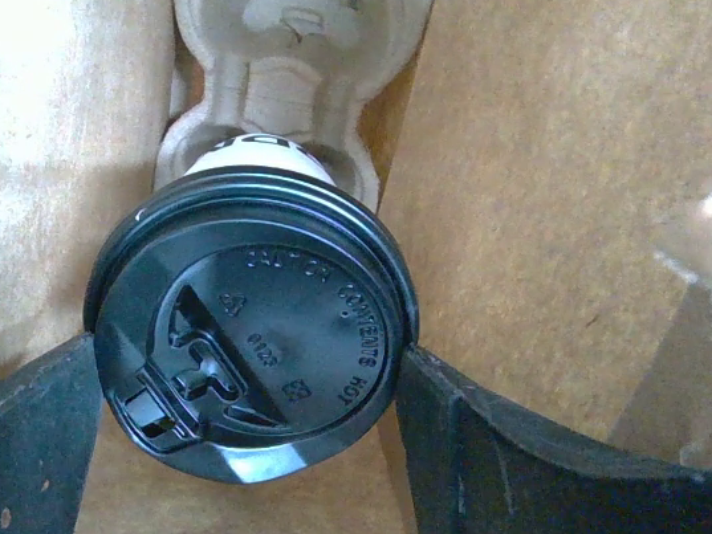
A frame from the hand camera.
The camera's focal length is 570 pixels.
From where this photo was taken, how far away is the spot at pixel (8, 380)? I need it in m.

around 0.100 m

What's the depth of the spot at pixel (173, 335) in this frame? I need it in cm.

around 13.0 cm

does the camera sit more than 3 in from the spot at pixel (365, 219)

yes

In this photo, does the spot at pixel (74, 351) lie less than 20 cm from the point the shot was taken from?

yes

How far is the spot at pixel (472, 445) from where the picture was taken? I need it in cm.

around 9.2 cm

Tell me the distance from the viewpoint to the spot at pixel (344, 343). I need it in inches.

around 5.4 in

